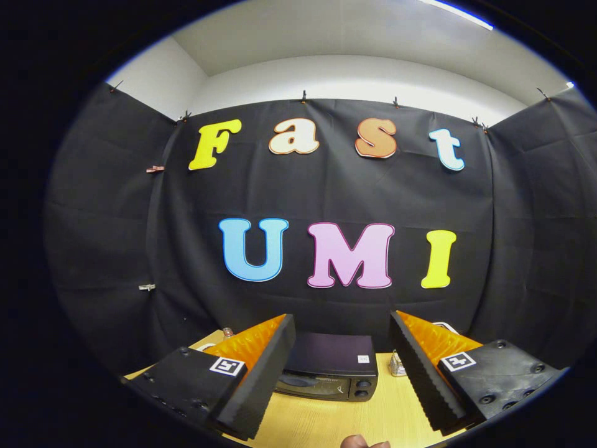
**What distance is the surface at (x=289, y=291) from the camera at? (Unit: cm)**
approximately 80.1 cm

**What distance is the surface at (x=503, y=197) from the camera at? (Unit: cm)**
approximately 58.2 cm

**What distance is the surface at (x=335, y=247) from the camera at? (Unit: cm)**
approximately 77.0 cm

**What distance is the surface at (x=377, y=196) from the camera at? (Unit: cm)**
approximately 75.2 cm

